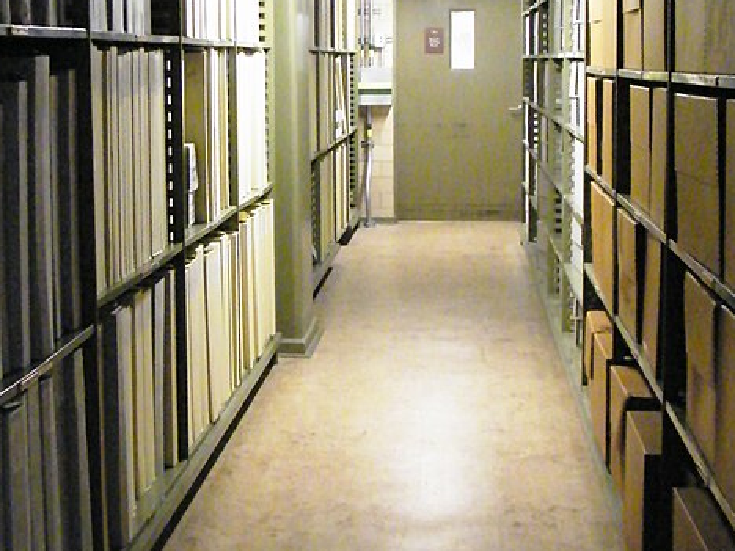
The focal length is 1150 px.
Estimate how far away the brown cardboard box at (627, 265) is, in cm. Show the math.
Edge pixels: (628, 215), (627, 329)
Physical size ≈ 31.2 cm
Size in the image = √((628 - 627)² + (329 - 215)²) = 114 px
Distance = focal length · physical size / size in the image = 1150 · 31.2 / 114 = 314.7 cm
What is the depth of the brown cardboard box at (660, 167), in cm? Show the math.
Edge pixels: (661, 88), (657, 226)
Physical size ≈ 31.9 cm
Size in the image = √((661 - 657)² + (226 - 88)²) = 138 px
Distance = focal length · physical size / size in the image = 1150 · 31.9 / 138 = 265.8 cm
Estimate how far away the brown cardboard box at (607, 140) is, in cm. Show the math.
Edge pixels: (607, 80), (606, 183)
Physical size ≈ 32.6 cm
Size in the image = √((607 - 606)² + (183 - 80)²) = 103 px
Distance = focal length · physical size / size in the image = 1150 · 32.6 / 103 = 364.0 cm
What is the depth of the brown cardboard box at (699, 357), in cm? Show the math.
Edge pixels: (699, 283), (699, 450)
Physical size ≈ 31.6 cm
Size in the image = 450 - 283 = 167 px
Distance = focal length · physical size / size in the image = 1150 · 31.6 / 167 = 217.6 cm
